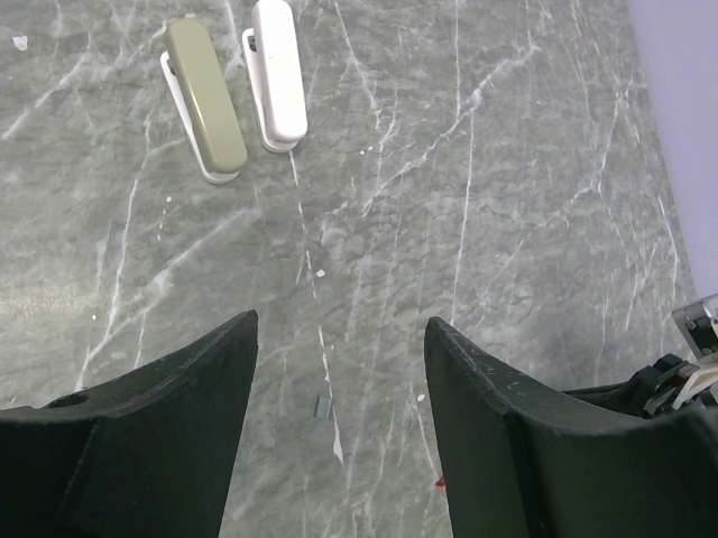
**Which of the spot at pixel 203,219 and the spot at pixel 570,283 is the camera farther from?**
the spot at pixel 570,283

**Does the camera see the spot at pixel 683,325 at a greater distance than the spot at pixel 154,417? Reply YES or NO.**
YES

**does the spot at pixel 627,150 sit further than 100 cm away from the lens
Reply YES or NO.**
NO

**For this image, determine the depth of the spot at pixel 662,466.**
about 4.0 cm

**What's the depth of the spot at pixel 196,31 in this frame?**
about 29.5 cm

